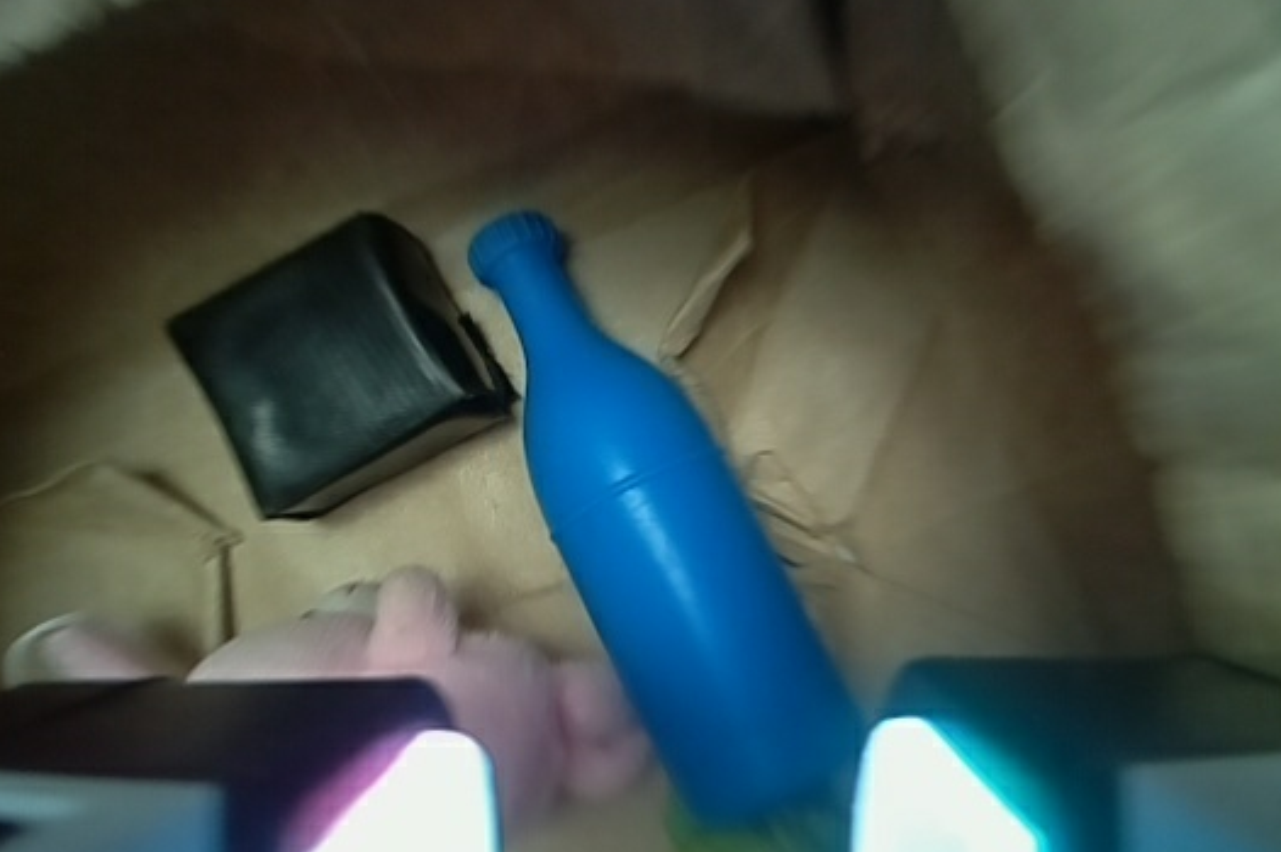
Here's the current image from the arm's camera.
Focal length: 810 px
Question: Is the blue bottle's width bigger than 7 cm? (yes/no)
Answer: No

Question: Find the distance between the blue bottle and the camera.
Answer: 12.2 cm

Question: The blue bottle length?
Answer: 10.9 cm

